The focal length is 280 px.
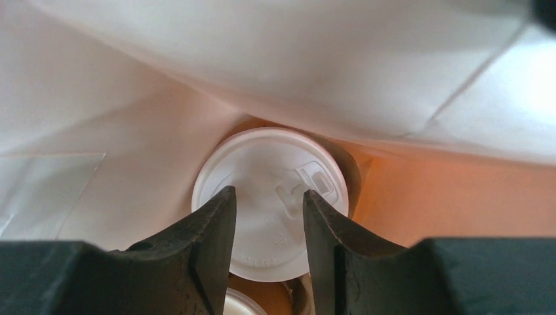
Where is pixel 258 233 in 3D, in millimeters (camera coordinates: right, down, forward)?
(-10, 45, 176)

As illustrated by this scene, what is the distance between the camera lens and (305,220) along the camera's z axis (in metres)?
0.140

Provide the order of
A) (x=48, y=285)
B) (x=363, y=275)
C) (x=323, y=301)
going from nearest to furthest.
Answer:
(x=48, y=285) < (x=363, y=275) < (x=323, y=301)

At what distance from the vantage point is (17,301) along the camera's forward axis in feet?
0.099

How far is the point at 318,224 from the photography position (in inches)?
4.04

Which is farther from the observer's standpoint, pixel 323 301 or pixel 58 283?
pixel 323 301

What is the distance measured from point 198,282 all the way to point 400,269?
0.055 m

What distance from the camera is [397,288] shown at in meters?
0.047

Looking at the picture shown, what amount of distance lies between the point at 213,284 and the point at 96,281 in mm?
64

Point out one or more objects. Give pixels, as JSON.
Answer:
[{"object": "coffee cup", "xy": [269, 157]}]

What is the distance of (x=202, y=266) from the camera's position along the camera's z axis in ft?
0.272

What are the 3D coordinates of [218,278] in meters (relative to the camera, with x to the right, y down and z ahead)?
(-0.021, 0.044, 0.106)

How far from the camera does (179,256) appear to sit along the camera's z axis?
63mm

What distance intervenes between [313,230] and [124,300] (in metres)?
0.079

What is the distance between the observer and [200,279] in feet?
0.261

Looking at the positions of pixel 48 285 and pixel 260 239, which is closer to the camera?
pixel 48 285

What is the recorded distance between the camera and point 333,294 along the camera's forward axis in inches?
3.08

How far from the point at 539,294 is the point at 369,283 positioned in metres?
0.025
